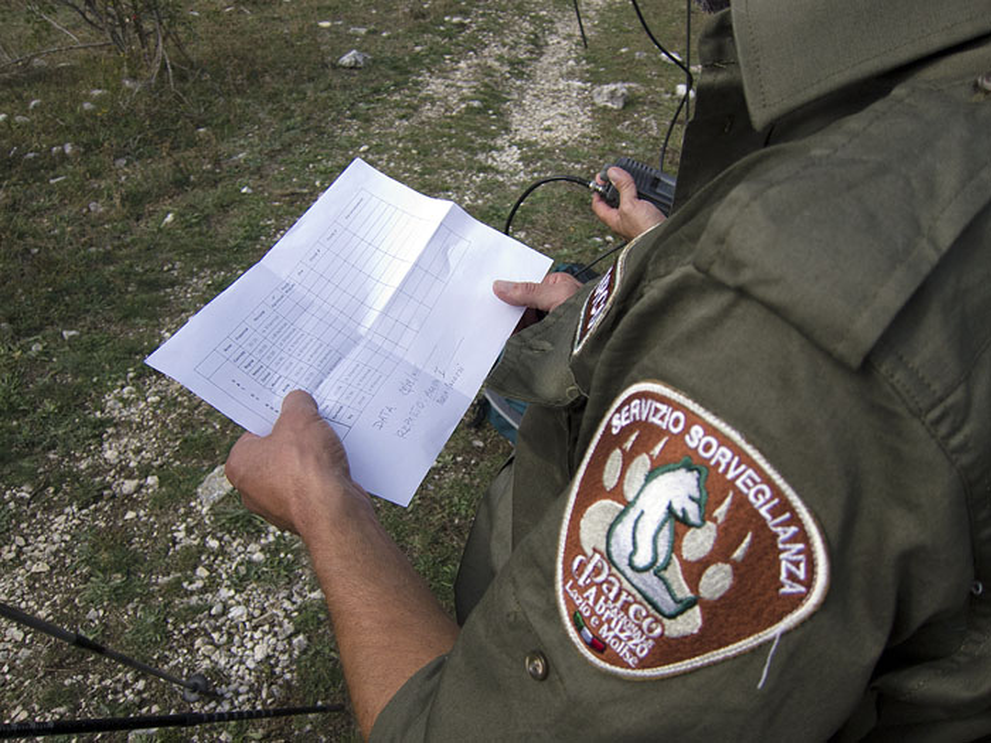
Which is closer: the white paper document, the embroidered patch at 681,541? Tell me briefly.
Answer:
I'd say the embroidered patch.
60 mm wide hole, the embroidered patch at 681,541 pass or not
Answer:
No.
For a two-finger grasp, how wide is the white paper document? Measure in mm. Tell me briefly.
Answer:
201 mm wide.
dist the embroidered patch at 681,541 to the white paper document at 361,324? Measure in mm. Tell me briefly.
Answer:
~305 mm
